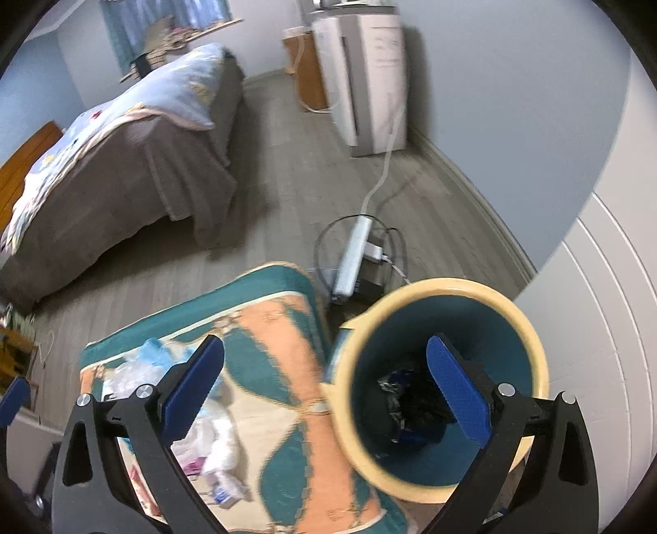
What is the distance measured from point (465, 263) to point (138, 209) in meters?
0.988

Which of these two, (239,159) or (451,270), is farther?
(239,159)

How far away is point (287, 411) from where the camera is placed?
0.256 m

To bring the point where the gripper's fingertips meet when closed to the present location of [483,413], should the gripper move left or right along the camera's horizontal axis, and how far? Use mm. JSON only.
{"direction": "right", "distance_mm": 48}

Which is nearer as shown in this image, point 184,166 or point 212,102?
point 184,166

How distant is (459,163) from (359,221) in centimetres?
40.6

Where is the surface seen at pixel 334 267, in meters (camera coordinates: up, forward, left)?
(0.004, 0.656, -0.025)

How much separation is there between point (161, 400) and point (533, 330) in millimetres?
352

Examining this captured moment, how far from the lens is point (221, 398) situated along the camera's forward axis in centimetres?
28.0

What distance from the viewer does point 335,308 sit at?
0.578 meters

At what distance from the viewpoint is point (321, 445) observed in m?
0.228

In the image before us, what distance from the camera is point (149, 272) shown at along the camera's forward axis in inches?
30.45

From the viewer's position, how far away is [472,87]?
452mm

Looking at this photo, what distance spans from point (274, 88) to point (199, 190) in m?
1.877

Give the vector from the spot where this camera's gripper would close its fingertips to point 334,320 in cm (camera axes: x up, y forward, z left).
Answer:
(-8.1, 43.5, -2.1)

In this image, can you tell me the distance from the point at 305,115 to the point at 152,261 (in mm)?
1140

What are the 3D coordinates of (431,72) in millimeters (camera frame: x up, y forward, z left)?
(635, 581, -345)

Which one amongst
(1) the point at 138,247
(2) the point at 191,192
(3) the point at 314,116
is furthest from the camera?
(3) the point at 314,116

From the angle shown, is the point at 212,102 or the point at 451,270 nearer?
the point at 451,270

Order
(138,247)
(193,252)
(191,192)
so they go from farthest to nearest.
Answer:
(138,247)
(193,252)
(191,192)

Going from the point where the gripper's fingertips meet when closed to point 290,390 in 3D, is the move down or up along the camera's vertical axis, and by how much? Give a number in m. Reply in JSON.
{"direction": "down", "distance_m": 0.106}

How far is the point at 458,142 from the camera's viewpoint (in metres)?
0.638

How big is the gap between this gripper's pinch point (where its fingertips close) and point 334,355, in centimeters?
14.5

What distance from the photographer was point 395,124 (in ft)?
2.702

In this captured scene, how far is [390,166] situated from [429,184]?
17.0 centimetres

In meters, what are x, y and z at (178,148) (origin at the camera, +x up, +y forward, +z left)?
(0.340, 0.565, 0.413)

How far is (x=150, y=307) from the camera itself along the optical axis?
0.683 metres
